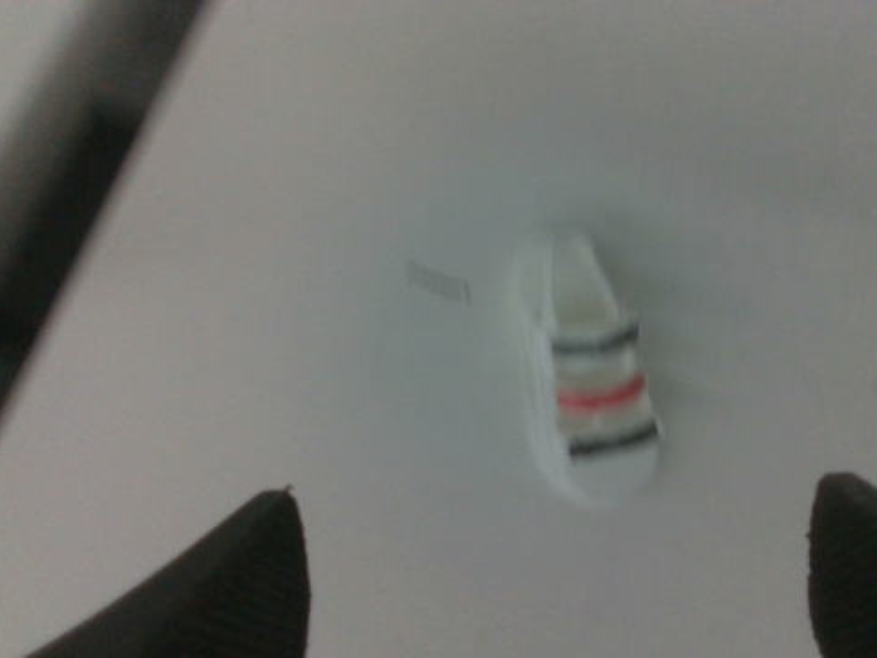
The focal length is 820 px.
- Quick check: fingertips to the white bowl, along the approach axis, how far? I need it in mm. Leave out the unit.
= not in this picture
- In a straight line, how far is the shoe from the fingertips? I need it in mm. Leave out the unit.
= 222
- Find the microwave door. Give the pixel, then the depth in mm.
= not found
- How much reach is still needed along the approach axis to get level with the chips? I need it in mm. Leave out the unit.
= not in frame
